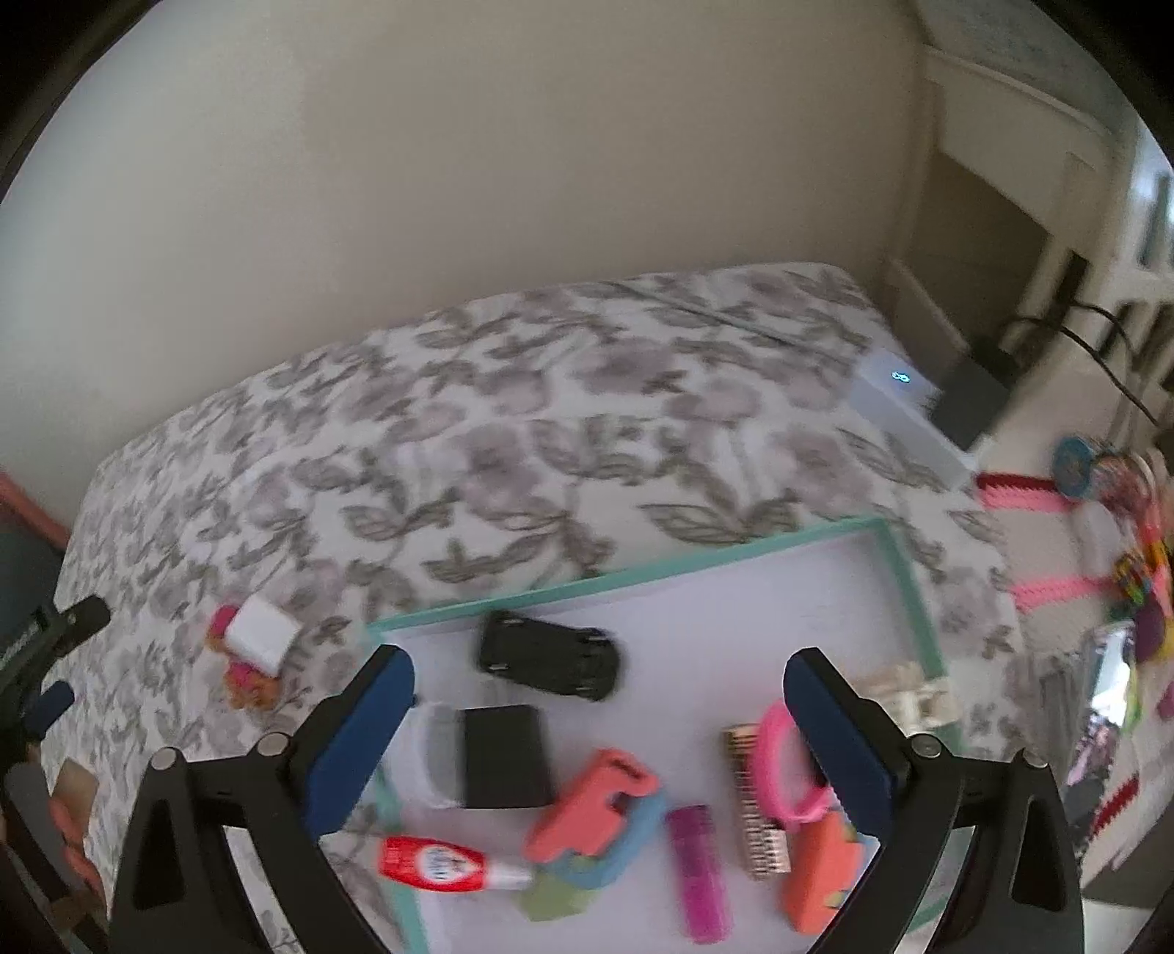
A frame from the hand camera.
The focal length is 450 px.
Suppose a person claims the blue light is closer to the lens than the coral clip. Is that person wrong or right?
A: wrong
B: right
A
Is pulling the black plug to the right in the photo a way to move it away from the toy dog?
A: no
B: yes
B
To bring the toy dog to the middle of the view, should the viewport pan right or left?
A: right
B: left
B
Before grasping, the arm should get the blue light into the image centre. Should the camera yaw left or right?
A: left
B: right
B
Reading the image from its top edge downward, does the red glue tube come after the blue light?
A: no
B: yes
B
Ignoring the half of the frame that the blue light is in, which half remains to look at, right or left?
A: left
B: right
A
